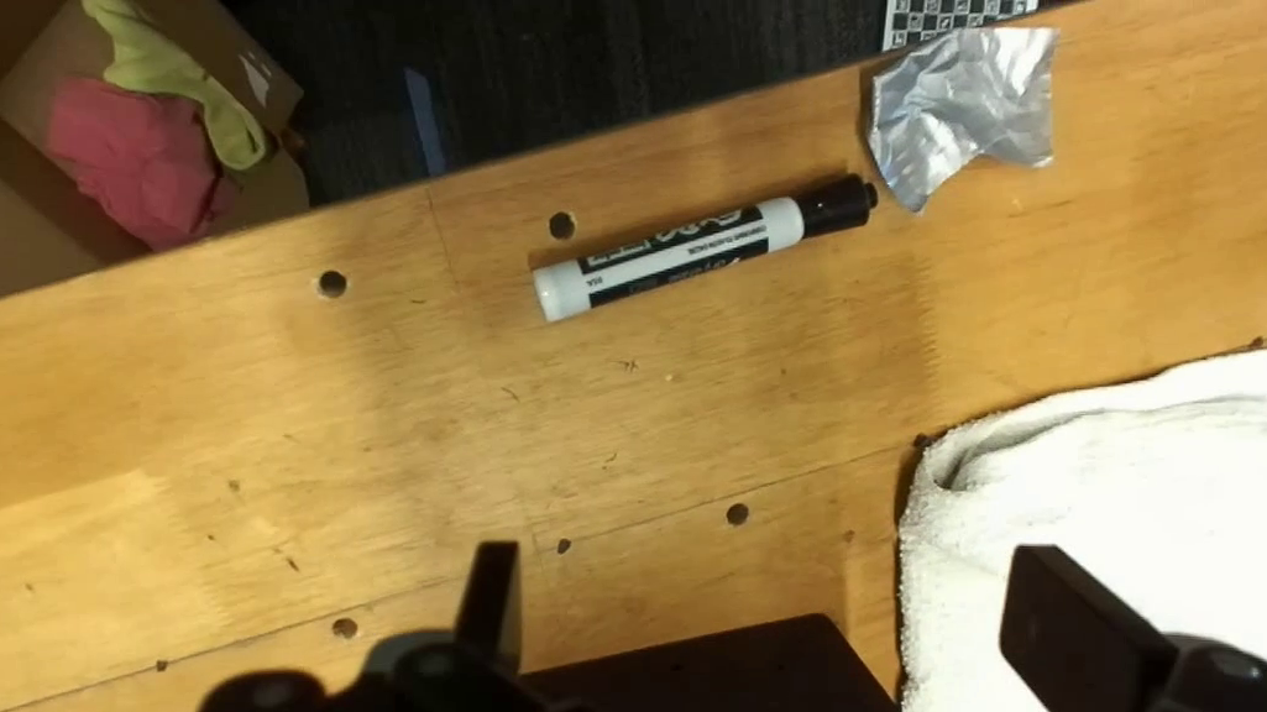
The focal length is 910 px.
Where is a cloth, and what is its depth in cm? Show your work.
Position in the image: (126, 140)
Edge pixels: (96, 200), (185, 99)
Apparent size = √((185 - 96)² + (200 - 99)²) = 135 px
True size ≈ 14.7 cm
Distance from the camera = focal length × true size / apparent size = 910 × 14.7 / 135 = 99.1 cm
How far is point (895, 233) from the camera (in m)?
0.330
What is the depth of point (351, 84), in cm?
104.2
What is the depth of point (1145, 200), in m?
0.340
